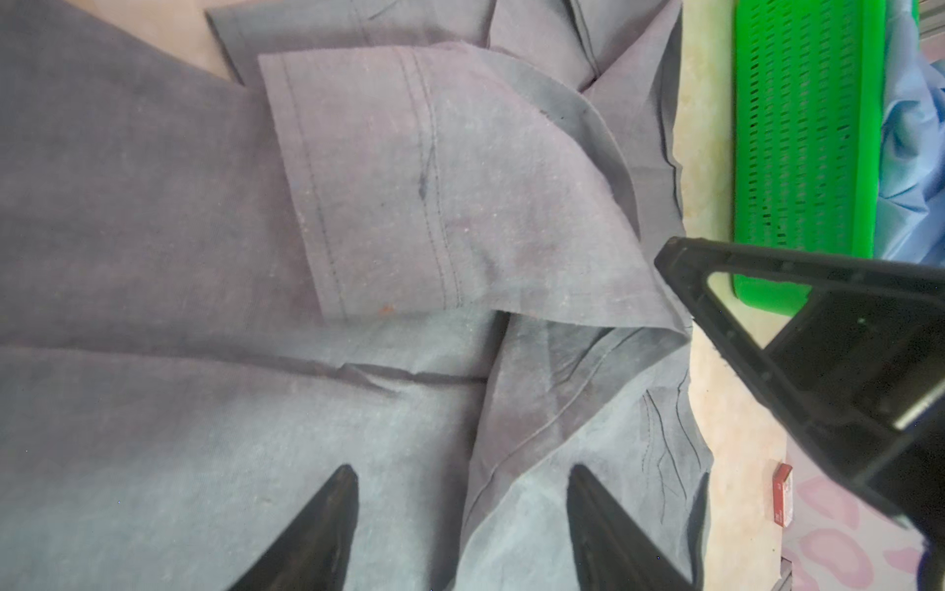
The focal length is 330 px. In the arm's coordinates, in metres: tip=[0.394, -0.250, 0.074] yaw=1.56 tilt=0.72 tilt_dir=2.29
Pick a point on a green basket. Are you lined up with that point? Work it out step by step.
Green basket: at (808, 46)
Going straight down, the gripper lands at: (380, 420)
Gap right in the image ≈ 0.349 m
Gap up in the image ≈ 0.246 m
Image right, in the arm's axes = (cos(yaw), sin(yaw)) = (cos(1.56), sin(1.56)) = (0.011, 1.000)
Image up, in the arm's axes = (-sin(yaw), cos(yaw)) = (-1.000, 0.011)
Move = gap right × image right + gap up × image up = 0.349 × (0.011, 1.000) + 0.246 × (-1.000, 0.011) = (-0.242, 0.352) m
Target = tip + move = (0.394, -0.250) + (-0.242, 0.352) = (0.152, 0.102) m
Length of the move = √((-0.242)² + 0.352²) = 0.427 m
Lined up (within 0.02 m)? 0.427 ≥ 0.02, so no
